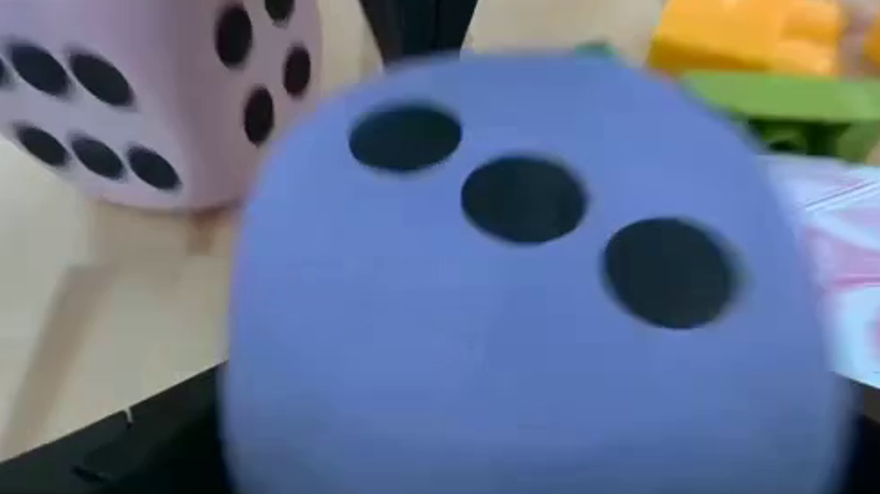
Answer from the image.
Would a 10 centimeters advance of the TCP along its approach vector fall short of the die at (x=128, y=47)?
no

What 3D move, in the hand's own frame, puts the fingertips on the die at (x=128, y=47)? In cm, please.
left: 9.1 centimeters, then up: 5.6 centimeters, then forward: 5.4 centimeters

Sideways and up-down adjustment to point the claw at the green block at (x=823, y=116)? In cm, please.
right: 9.5 centimeters, then up: 3.7 centimeters

